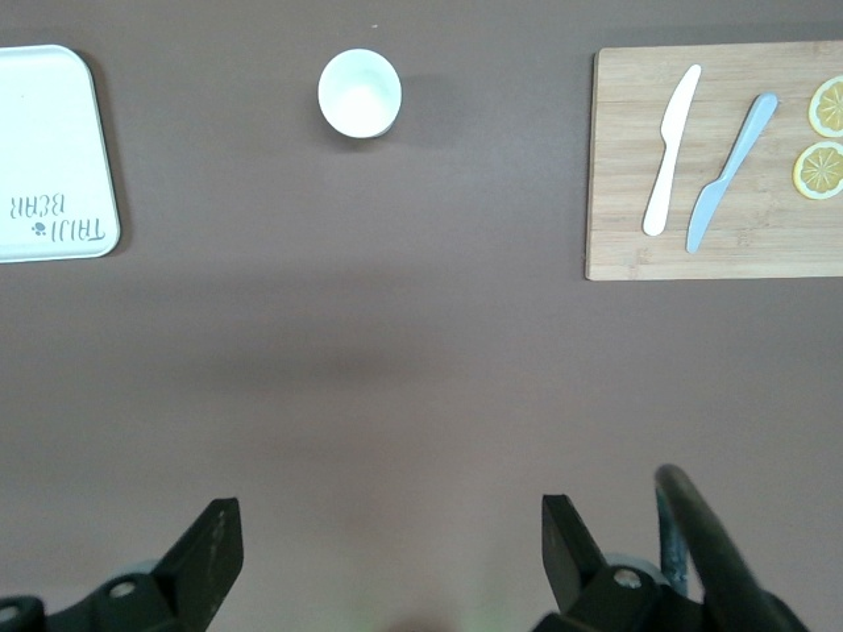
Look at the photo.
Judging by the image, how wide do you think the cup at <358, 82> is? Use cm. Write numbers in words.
Eight centimetres
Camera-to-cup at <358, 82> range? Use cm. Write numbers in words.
Forty-nine centimetres
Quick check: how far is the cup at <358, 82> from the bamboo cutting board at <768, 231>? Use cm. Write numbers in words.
Forty-six centimetres
